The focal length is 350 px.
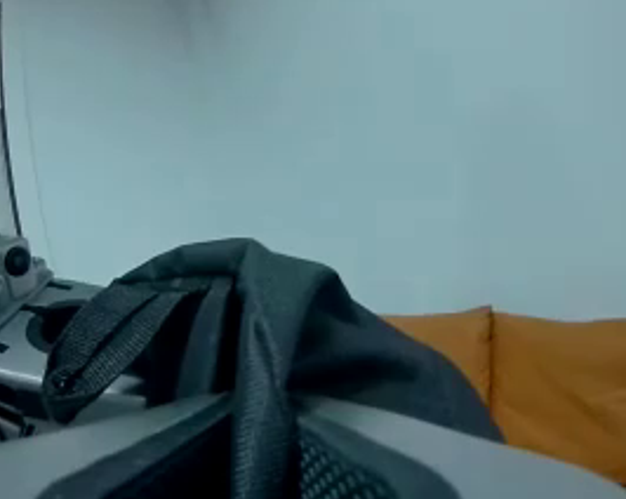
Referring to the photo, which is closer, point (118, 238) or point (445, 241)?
point (445, 241)

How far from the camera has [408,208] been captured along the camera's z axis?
1.120m

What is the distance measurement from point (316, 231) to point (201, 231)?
1.993 feet

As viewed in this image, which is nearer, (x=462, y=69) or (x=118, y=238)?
(x=462, y=69)

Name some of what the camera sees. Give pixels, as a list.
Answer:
- backpack [264,307]

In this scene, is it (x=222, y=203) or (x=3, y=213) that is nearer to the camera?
(x=3, y=213)

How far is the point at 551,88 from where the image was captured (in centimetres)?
76.6

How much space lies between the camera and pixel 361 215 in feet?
4.065

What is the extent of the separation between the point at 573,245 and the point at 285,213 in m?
1.014

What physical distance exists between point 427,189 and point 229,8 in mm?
1268

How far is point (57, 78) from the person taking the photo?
117.9 cm

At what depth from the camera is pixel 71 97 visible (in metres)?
1.225

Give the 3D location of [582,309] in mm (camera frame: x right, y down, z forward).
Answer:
(710, 172, 847)

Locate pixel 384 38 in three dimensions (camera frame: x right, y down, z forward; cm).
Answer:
(24.6, -66.5, 101.8)

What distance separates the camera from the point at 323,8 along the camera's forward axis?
112.3 centimetres

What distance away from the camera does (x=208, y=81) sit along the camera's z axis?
1627 millimetres

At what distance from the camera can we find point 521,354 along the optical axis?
846mm

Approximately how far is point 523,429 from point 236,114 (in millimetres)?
1573
